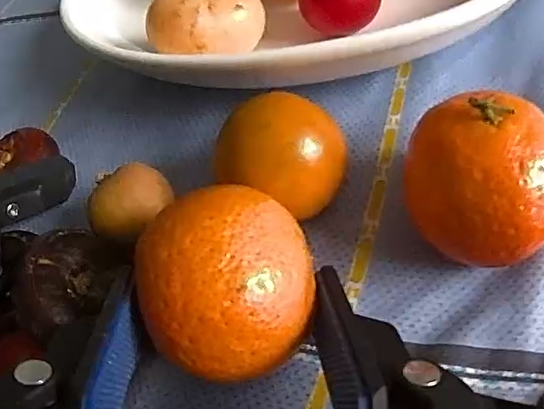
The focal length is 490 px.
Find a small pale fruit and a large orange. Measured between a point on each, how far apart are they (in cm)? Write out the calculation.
Small pale fruit: at (129, 197), depth ≈ 14.5 cm
Large orange: at (279, 143), depth ≈ 12.9 cm
Gap in the image plane ≈ 4.6 cm
Depth gap = 14.5 - 12.9 = 1.6 cm
Total distance = √(gap in the image plane² + depth gap²) = √(4.6² + 1.6²) = 4.9 cm
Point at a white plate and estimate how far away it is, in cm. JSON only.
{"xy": [398, 36], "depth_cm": 13.2}
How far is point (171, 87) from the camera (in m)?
0.211
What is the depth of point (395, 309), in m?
0.120
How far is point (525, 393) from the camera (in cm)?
9.2
